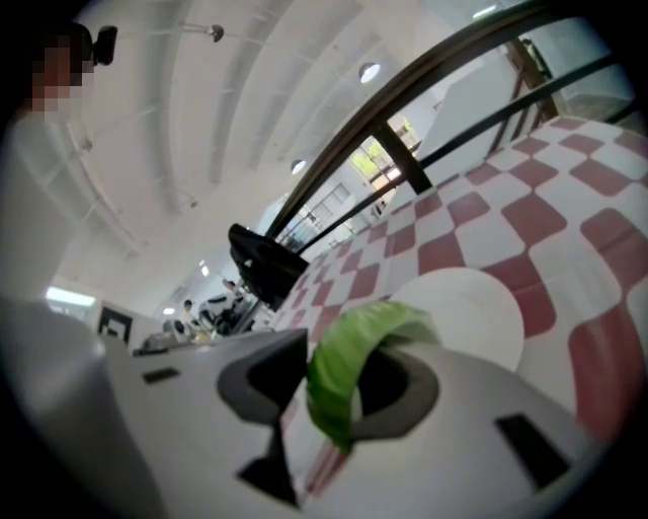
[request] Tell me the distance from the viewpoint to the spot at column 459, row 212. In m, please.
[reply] 0.203
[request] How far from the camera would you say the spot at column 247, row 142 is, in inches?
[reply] 130.2
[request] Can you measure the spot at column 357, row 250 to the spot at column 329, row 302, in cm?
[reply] 16.2
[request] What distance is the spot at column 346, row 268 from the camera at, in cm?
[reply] 38.3
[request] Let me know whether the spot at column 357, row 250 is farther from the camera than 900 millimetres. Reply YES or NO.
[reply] NO
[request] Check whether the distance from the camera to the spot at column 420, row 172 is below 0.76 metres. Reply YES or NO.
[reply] YES
